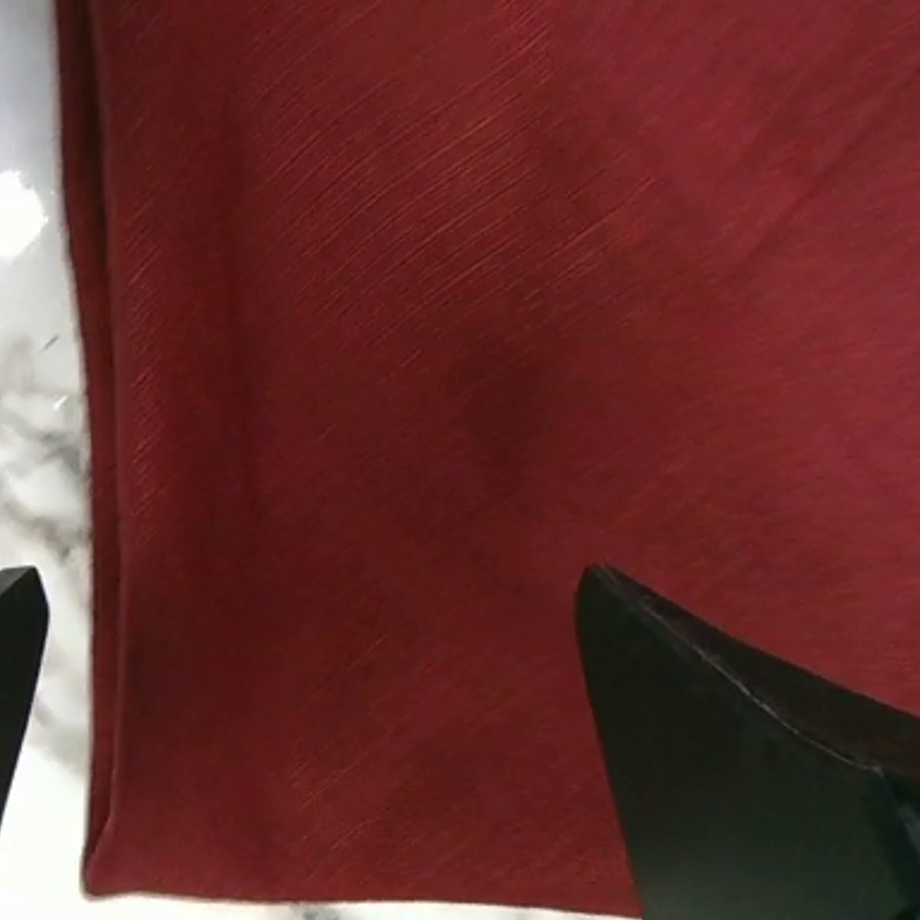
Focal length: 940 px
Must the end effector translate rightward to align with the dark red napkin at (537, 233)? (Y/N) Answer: Y
